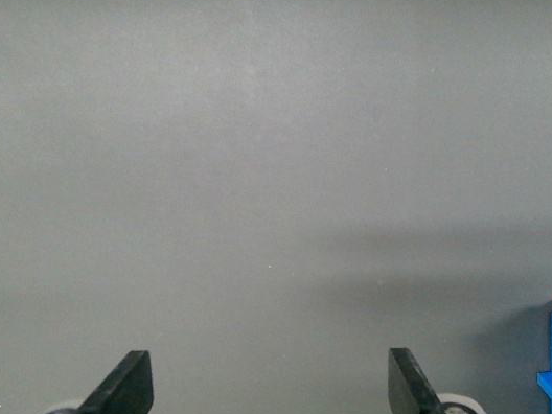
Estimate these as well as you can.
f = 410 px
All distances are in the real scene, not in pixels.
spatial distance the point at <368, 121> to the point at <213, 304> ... 34.1 centimetres.
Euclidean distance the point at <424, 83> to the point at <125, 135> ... 40.6 centimetres.
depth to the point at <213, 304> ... 60.1 centimetres.
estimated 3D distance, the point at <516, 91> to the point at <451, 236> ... 20.3 centimetres.
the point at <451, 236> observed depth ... 54.1 centimetres.
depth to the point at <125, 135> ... 57.4 centimetres.
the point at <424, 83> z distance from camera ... 51.3 centimetres.
